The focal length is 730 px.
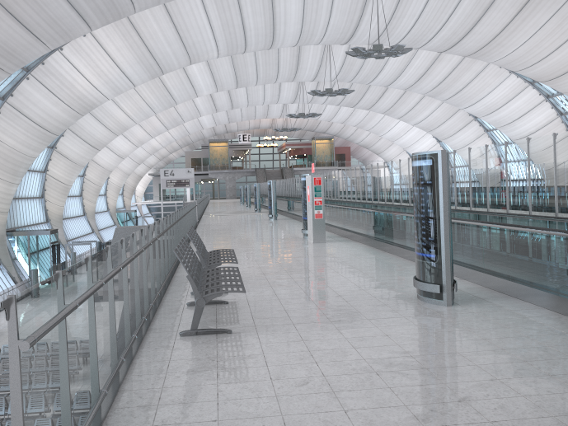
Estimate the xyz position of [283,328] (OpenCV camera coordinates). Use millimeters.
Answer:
(-5, 1225, 7835)

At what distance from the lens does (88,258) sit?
512 centimetres

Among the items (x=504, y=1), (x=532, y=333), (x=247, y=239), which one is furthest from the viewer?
(x=504, y=1)

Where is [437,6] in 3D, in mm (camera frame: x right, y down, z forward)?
(9921, -13389, 46445)

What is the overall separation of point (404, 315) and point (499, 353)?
6.63 ft

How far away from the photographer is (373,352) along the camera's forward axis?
6530 mm

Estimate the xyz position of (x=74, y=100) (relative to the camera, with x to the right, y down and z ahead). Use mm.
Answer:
(-13454, -7285, 47470)

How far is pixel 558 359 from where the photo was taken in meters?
5.95

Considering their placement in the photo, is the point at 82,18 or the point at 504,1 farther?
the point at 504,1

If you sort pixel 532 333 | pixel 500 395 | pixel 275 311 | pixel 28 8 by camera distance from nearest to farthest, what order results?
pixel 500 395 < pixel 532 333 < pixel 275 311 < pixel 28 8

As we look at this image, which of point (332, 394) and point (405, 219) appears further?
point (405, 219)

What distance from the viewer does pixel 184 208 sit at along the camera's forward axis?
21493mm

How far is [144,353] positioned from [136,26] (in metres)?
39.9

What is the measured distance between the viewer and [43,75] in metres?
44.3

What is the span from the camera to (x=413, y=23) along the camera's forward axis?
48438 mm

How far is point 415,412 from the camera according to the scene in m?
4.77

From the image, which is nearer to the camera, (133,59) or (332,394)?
(332,394)

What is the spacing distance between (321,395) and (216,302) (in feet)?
14.9

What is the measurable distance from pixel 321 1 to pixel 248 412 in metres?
43.2

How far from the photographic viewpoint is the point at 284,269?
13602mm

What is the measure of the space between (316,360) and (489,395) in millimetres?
1712

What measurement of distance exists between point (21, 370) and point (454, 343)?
4.47 meters

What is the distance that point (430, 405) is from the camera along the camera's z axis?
490 centimetres
